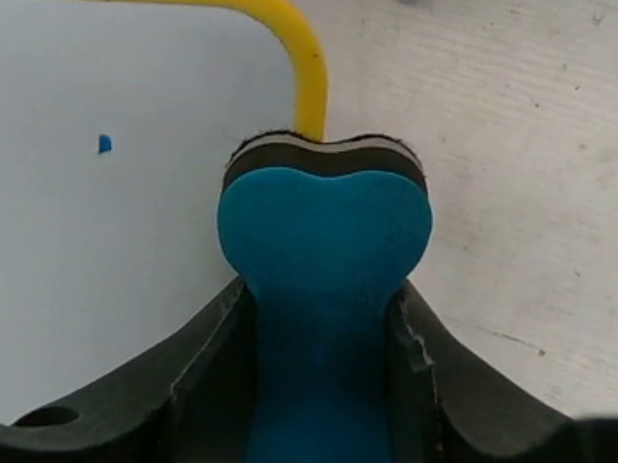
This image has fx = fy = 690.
The distance from the camera to the spot at pixel x=118, y=379 comes out to 9.2 cm.
Of the spot at pixel x=580, y=314 and the spot at pixel x=219, y=74, nearest the camera position is the spot at pixel x=219, y=74.
The spot at pixel x=365, y=301 lies at roughly 12.6 cm from the camera.
